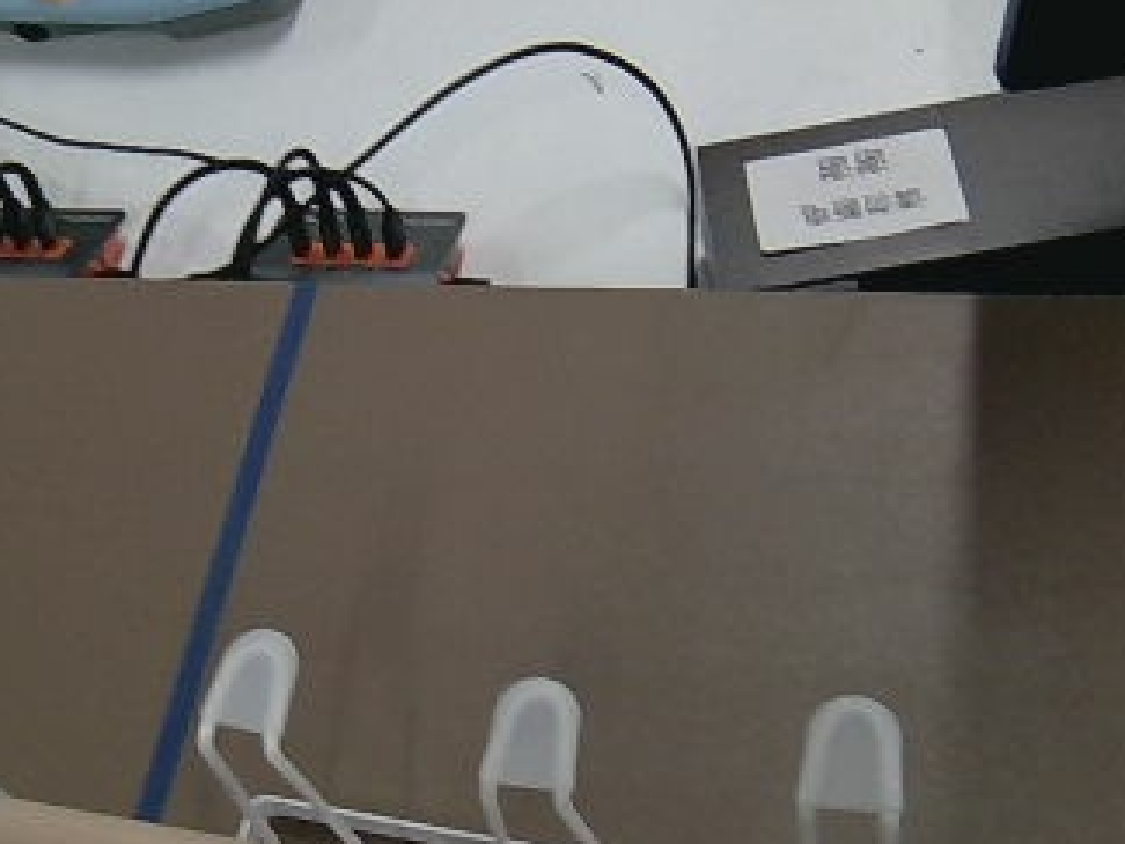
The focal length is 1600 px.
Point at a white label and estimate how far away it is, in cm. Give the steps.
Location: (862, 189)
Edges: (756, 210), (957, 172)
Size in the image = √((957 − 756)² + (210 − 172)²) = 205 px
True size ≈ 8.0 cm
Depth = focal length × true size / size in the image = 1600 × 8.0 / 205 = 62.4 cm
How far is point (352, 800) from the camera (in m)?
0.526
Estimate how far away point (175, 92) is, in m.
0.844
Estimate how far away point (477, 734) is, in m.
0.527
